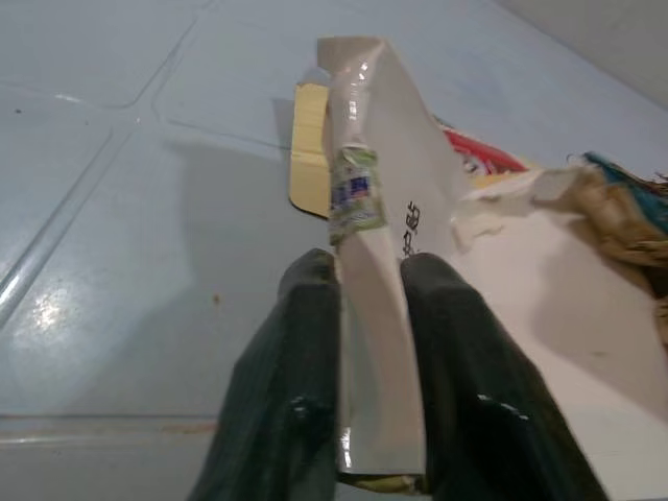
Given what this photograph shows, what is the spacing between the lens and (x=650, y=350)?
144 millimetres

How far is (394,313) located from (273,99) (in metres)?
0.144

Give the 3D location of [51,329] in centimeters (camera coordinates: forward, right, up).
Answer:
(9.6, -6.4, -1.9)

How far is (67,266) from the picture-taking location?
0.351 feet

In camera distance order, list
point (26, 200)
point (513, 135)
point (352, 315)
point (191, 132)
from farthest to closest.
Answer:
1. point (513, 135)
2. point (191, 132)
3. point (26, 200)
4. point (352, 315)

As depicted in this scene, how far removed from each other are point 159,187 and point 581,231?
0.169 metres

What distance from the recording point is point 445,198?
0.155 metres

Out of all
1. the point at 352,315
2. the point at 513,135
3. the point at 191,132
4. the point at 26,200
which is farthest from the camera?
the point at 513,135

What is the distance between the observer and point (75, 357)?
0.095 meters

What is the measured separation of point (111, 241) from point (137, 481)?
61 millimetres

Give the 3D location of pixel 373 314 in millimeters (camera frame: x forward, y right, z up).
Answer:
(76, 7, -12)

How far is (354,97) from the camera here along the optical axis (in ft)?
0.349

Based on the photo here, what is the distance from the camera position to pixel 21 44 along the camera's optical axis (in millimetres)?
152

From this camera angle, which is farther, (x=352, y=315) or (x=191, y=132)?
(x=191, y=132)

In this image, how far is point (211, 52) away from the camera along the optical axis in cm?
19.6

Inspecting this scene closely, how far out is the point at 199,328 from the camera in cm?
11.0

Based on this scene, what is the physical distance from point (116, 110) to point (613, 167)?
0.188 meters

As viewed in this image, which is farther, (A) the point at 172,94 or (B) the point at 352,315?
(A) the point at 172,94

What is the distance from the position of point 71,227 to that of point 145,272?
0.078 ft

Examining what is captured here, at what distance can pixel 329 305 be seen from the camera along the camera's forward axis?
71mm

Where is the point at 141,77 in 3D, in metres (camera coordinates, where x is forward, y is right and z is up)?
(0.165, -0.075, 0.066)

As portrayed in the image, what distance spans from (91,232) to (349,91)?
0.079 meters
